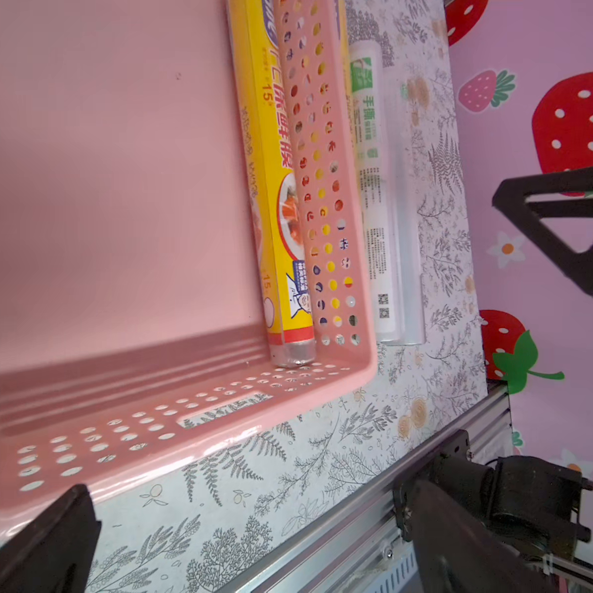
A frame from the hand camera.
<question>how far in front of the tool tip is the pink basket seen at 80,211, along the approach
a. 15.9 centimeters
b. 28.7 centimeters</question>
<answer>a</answer>
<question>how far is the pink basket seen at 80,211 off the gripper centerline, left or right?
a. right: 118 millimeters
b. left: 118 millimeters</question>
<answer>b</answer>
